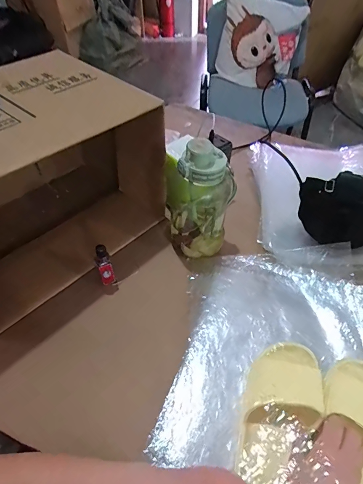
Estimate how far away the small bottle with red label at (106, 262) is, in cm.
58.0
